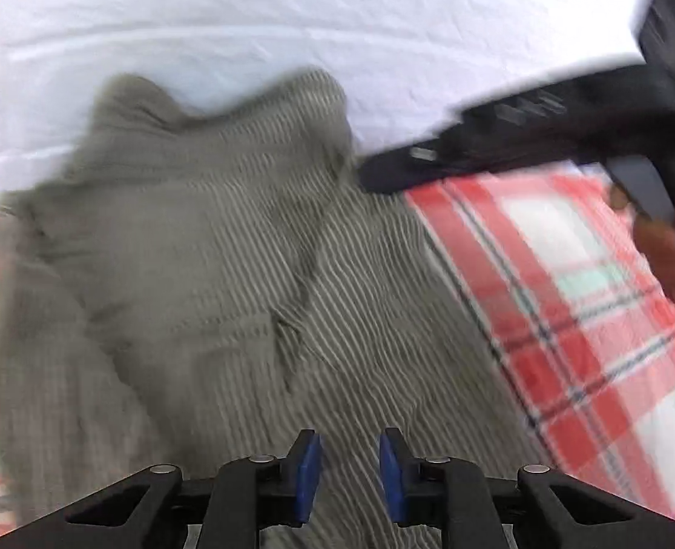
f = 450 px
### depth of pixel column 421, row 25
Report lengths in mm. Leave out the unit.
310

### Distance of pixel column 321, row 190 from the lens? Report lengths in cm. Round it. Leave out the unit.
25

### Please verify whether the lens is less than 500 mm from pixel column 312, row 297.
Yes

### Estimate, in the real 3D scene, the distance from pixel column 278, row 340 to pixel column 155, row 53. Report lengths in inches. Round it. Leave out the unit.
8

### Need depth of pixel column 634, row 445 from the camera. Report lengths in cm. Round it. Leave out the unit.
24

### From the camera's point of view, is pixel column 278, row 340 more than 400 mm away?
No

